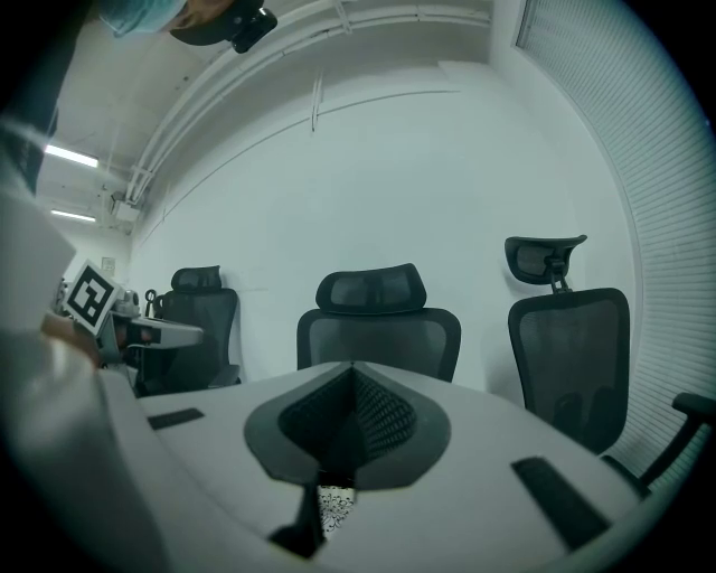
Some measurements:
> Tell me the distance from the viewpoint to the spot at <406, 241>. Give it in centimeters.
Somewhere near 63.0 cm.
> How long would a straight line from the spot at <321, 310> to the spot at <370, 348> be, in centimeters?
It comes to 22.1 cm.
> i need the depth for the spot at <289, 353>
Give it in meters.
0.753 m.
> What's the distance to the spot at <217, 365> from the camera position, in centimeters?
70.0 cm, roughly.
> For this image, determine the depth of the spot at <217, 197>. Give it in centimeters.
The camera is 98.2 cm from the spot at <217, 197>.
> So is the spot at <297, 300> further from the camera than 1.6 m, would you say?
no
